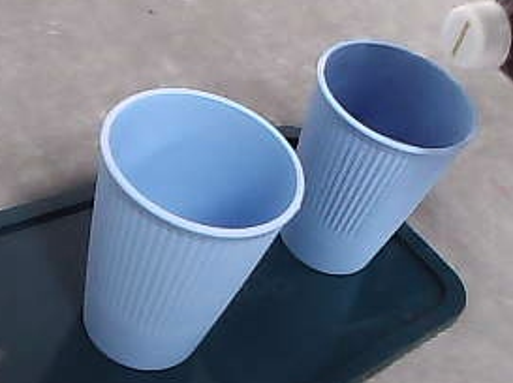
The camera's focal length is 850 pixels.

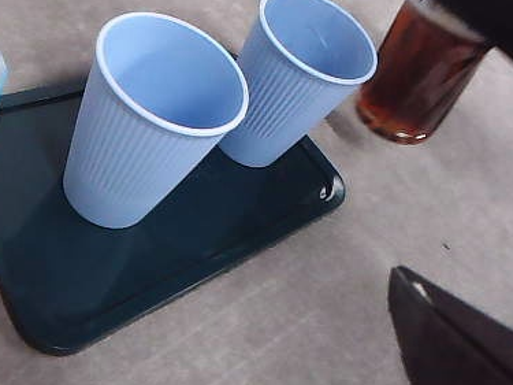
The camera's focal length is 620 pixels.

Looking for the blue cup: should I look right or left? Left.
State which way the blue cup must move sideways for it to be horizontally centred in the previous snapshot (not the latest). Left.
